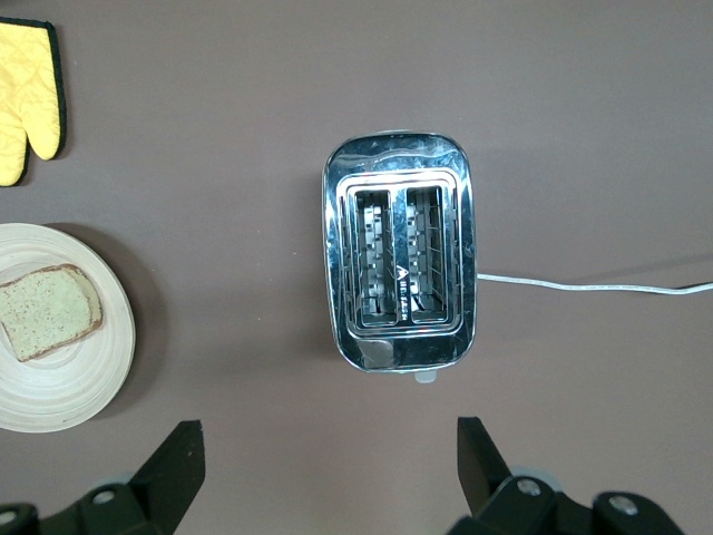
Q: Along the approach vector, what's the offset from the TCP to the toaster in millimeters? No need to be exact.
A: Approx. 280mm
Q: Which vertical way does the arm shift, in its camera's picture, to aim straight at the toaster?
A: Up
Q: how much to nudge the hand left or right for the toaster
Measure in millimeters. No need to be exact.
A: Right by 54mm
